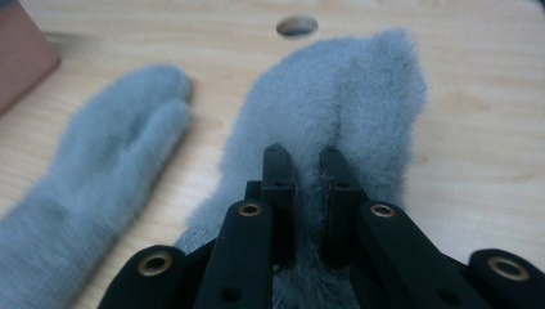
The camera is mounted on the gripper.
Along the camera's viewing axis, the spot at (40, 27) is 0.422 meters out.
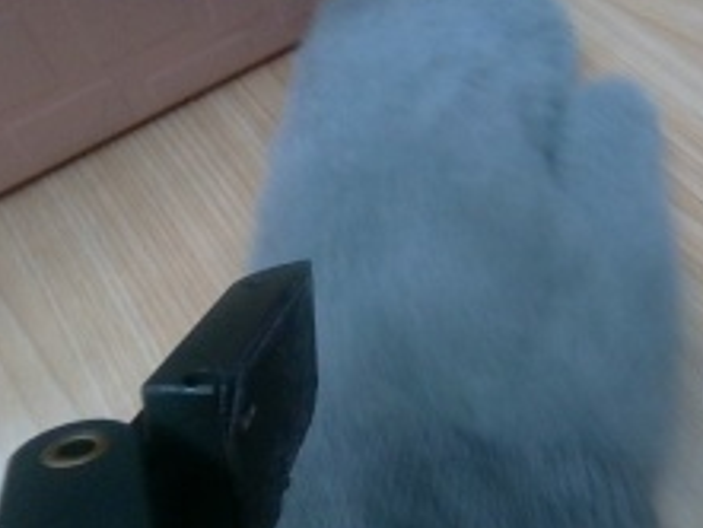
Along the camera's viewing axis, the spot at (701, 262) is 0.168 meters out.
